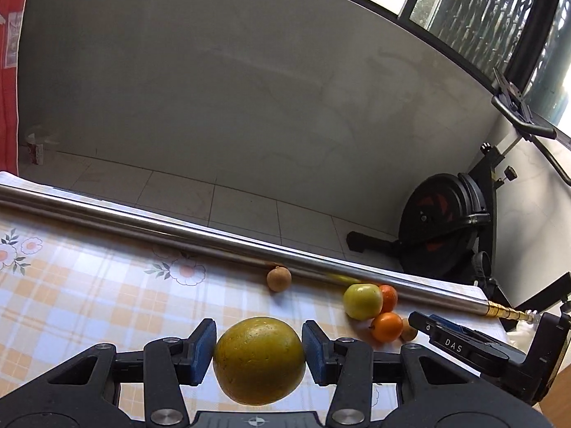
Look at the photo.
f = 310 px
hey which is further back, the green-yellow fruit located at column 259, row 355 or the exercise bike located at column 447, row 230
the exercise bike

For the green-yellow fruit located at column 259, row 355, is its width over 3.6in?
no

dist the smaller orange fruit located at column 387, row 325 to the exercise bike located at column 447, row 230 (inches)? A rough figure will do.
37in

